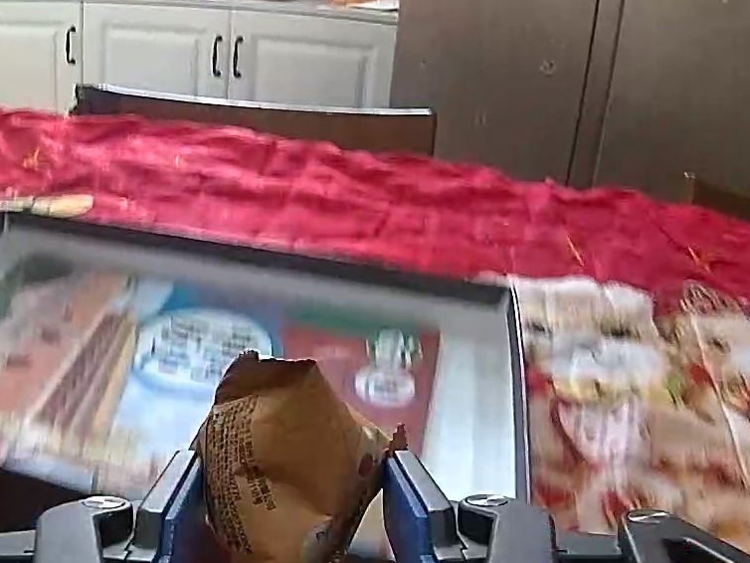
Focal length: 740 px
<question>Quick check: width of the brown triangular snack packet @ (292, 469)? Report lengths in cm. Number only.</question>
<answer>3.2</answer>
